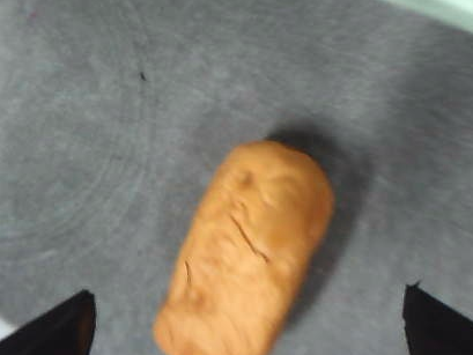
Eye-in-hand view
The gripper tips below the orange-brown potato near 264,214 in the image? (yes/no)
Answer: yes
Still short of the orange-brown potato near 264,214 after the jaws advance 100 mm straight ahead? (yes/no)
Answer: no
